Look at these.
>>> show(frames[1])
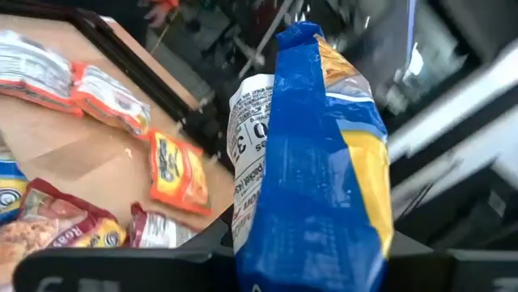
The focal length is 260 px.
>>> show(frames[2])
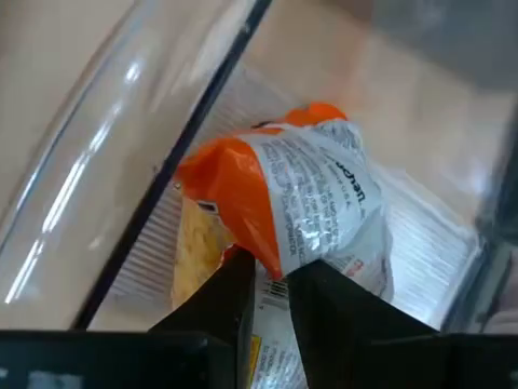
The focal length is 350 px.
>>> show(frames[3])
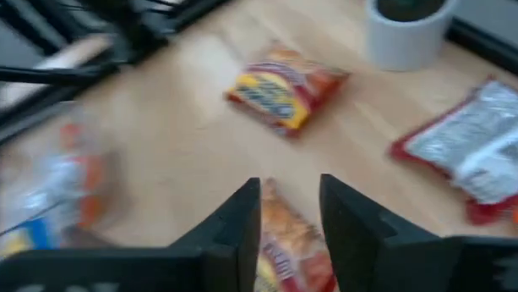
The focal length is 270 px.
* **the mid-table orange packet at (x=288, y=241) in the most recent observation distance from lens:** 0.27 m.
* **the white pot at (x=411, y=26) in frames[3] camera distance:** 0.30 m.
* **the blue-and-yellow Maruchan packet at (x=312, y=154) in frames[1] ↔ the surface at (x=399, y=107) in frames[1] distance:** 3.53 m.
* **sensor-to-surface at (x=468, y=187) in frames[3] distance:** 0.25 m.
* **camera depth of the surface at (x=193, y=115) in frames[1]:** 0.60 m.
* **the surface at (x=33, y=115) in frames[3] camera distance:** 0.54 m.
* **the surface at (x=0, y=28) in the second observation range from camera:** 0.11 m.
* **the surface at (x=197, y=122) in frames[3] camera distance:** 0.42 m.
